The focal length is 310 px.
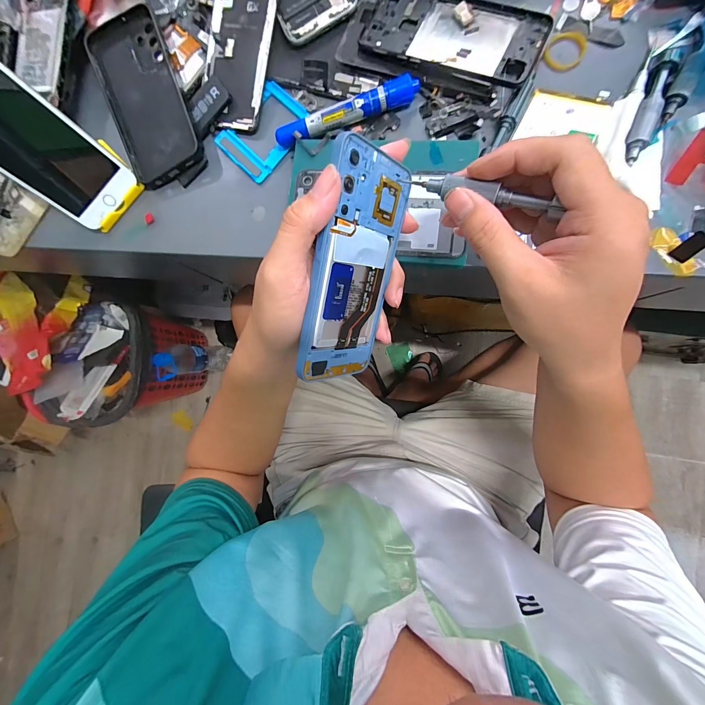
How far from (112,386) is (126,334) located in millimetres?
127

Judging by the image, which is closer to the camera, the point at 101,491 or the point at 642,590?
the point at 642,590

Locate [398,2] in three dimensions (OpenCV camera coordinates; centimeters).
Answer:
(4.3, -32.6, 28.9)

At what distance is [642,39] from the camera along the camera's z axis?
0.261m

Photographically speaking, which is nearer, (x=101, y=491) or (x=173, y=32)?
(x=173, y=32)

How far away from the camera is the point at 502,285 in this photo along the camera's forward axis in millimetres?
186

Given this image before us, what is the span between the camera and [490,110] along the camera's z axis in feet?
0.914

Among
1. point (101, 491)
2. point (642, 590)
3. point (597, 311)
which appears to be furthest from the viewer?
point (101, 491)

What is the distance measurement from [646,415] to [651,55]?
988 mm

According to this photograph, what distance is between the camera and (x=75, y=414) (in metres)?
0.695

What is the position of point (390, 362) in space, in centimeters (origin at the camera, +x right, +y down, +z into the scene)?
(12.3, 3.3, 101.6)

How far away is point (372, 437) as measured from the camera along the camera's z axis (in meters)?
0.511

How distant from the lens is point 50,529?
119.5 centimetres

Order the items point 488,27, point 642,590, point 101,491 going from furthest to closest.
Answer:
point 101,491
point 488,27
point 642,590

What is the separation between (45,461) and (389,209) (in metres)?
1.647

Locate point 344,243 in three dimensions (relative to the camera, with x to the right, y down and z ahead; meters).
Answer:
(-0.005, -0.071, 0.203)

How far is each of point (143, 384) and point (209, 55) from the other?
713 millimetres

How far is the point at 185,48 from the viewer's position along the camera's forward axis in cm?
31.6

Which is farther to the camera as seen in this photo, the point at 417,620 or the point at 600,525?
the point at 600,525

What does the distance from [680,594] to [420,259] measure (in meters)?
0.330

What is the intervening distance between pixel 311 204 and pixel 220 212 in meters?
0.194

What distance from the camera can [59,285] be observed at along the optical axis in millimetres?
750

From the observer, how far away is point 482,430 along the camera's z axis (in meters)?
0.495
